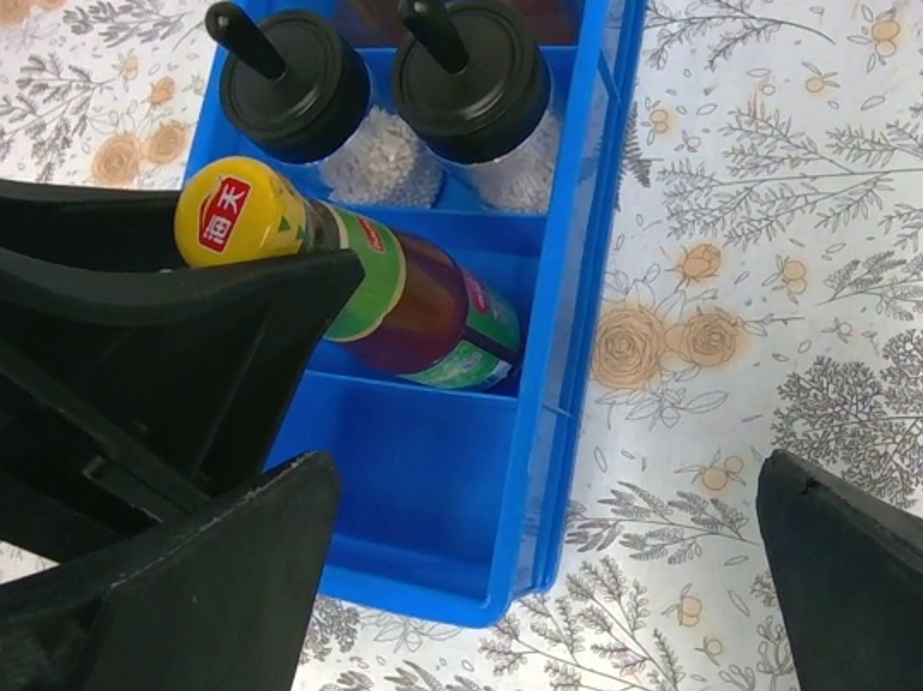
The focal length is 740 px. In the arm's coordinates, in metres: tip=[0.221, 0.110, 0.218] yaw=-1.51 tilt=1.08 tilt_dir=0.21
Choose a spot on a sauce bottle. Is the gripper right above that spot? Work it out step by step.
Sauce bottle: pixel (404, 306)
Where the gripper would land: (671, 492)
Error right in the picture ≈ -0.070 m
Error up in the picture ≈ 0.058 m
Picture right, in the arm's axes = (cos(yaw), sin(yaw)) = (cos(-1.51), sin(-1.51)) = (0.061, -0.998)
Picture up, in the arm's axes = (-sin(yaw), cos(yaw)) = (0.998, 0.061)
Move = error right × picture right + error up × picture up = -0.070 × (0.061, -0.998) + 0.058 × (0.998, 0.061) = (0.054, 0.073) m
New position = tip + move = (0.221, 0.110) + (0.054, 0.073) = (0.275, 0.183) m
Distance to move = √(0.054² + 0.073²) = 0.091 m
Lined up (within 0.02 m)? 0.091 ≥ 0.02, so no
